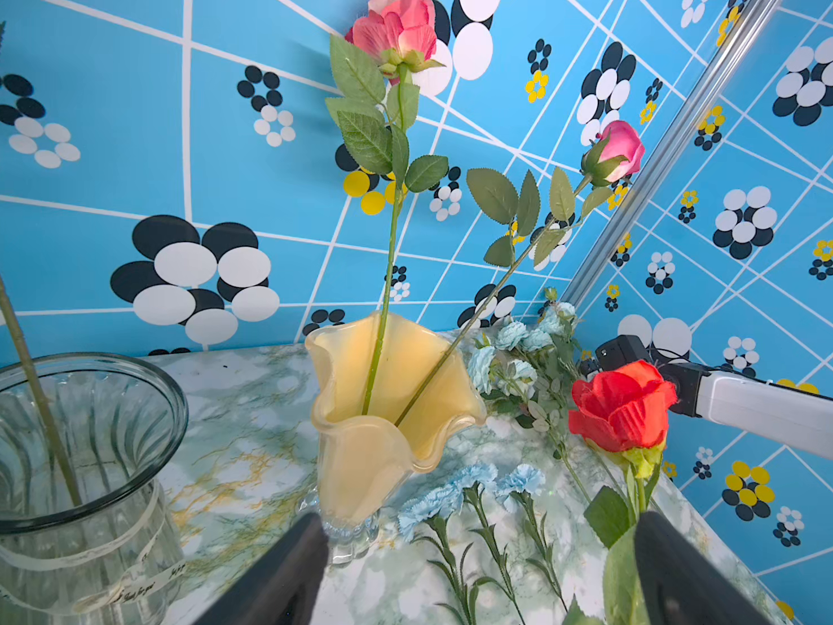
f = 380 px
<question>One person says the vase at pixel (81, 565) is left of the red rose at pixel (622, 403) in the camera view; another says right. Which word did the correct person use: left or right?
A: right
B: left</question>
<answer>B</answer>
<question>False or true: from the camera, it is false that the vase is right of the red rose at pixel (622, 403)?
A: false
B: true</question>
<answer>B</answer>
